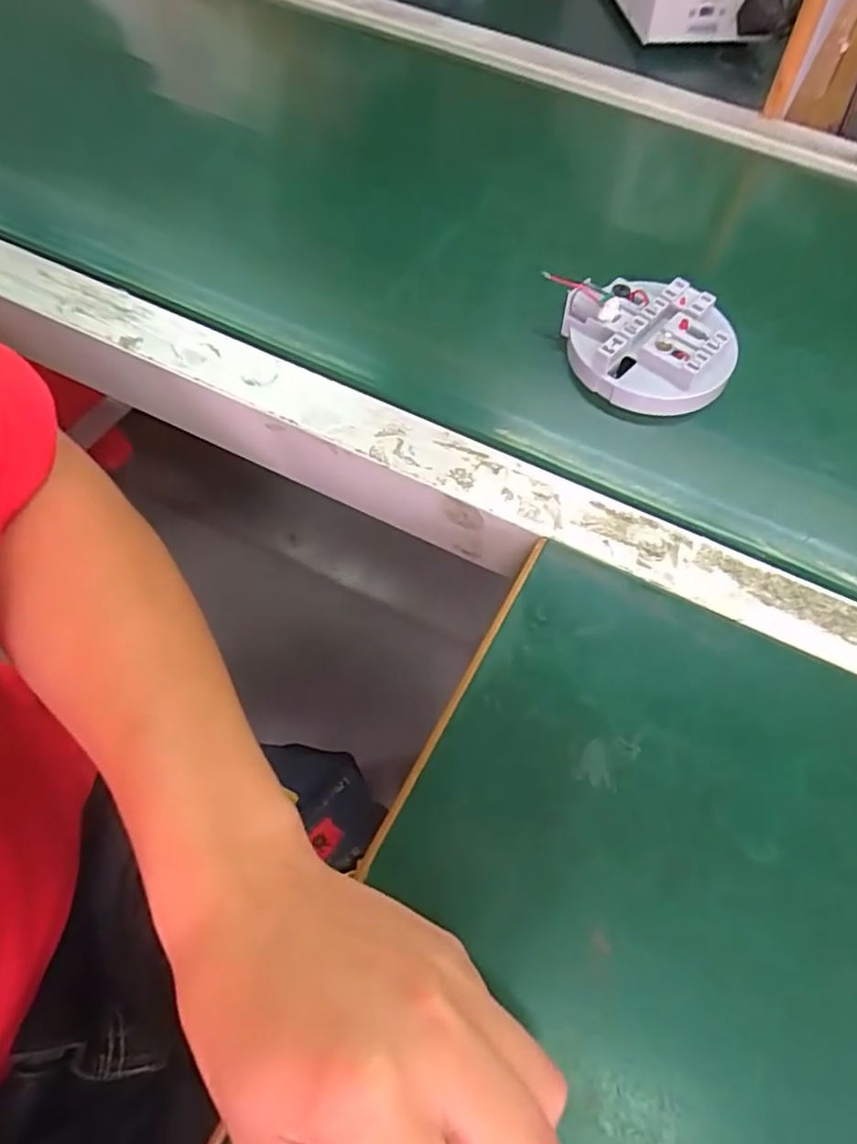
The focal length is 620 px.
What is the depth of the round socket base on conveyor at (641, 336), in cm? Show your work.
Endpoints: (566, 345), (738, 345)
Physical span ≈ 10.5 cm
Apparent span = 738 - 566 = 172 px
Distance from the camera = focal length * physical span / apparent span = 620 * 10.5 / 172 = 37.8 cm
